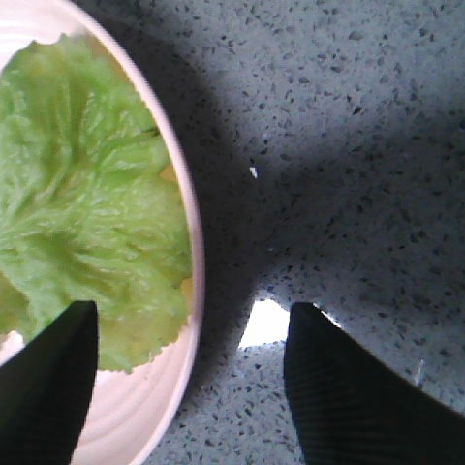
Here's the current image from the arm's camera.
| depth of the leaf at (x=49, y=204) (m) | 0.18 |
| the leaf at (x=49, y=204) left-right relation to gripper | left |
